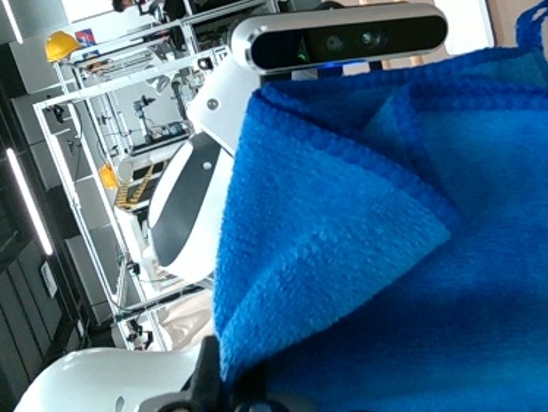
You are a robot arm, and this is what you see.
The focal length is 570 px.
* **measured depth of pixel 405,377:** 15.7 cm
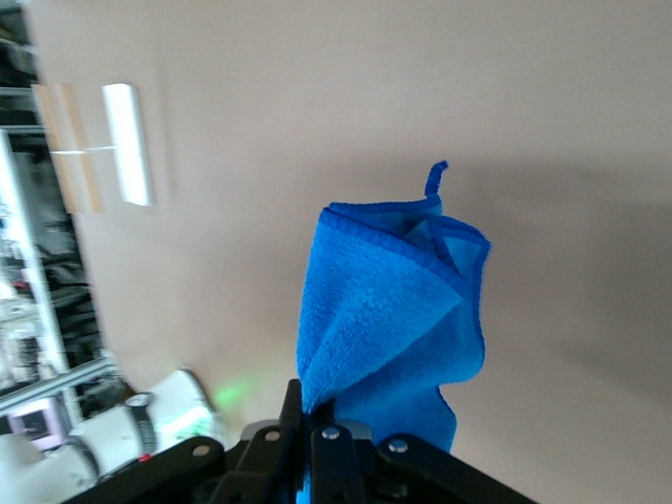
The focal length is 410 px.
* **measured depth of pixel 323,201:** 50.2 cm
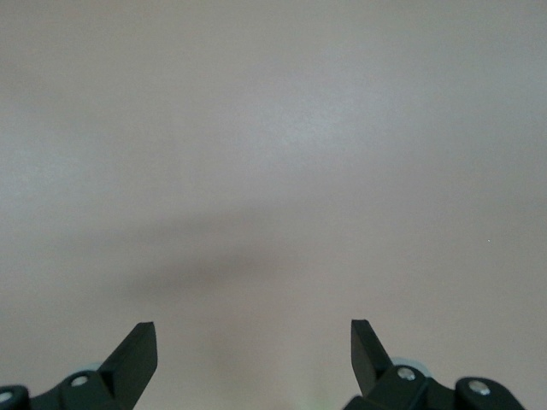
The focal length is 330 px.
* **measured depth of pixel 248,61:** 59.5 cm
